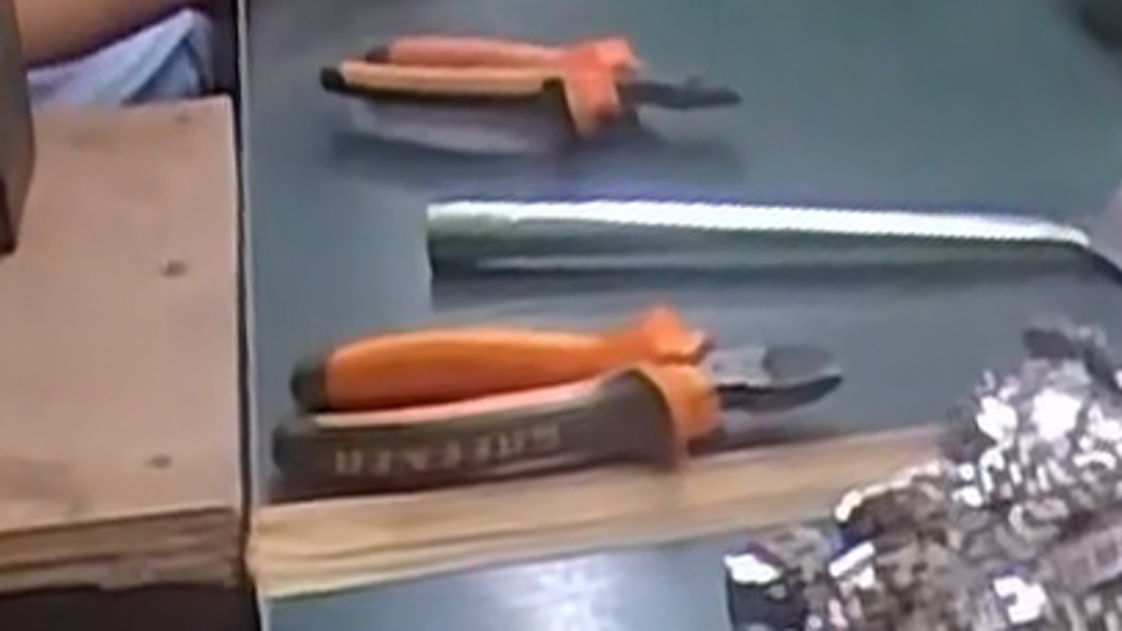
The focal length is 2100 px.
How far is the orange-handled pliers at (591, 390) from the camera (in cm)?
57.0
